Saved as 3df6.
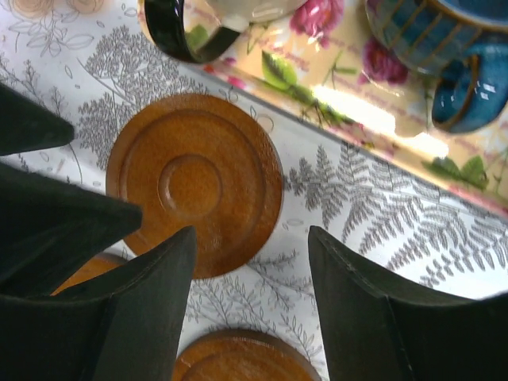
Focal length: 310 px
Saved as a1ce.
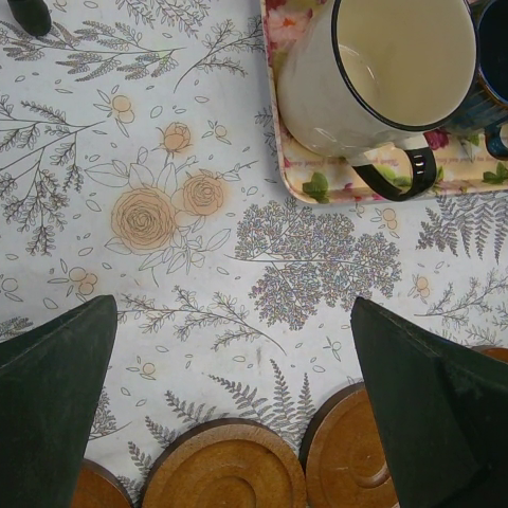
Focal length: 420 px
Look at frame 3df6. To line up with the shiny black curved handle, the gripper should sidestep left.
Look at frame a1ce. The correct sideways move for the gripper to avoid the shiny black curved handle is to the left.
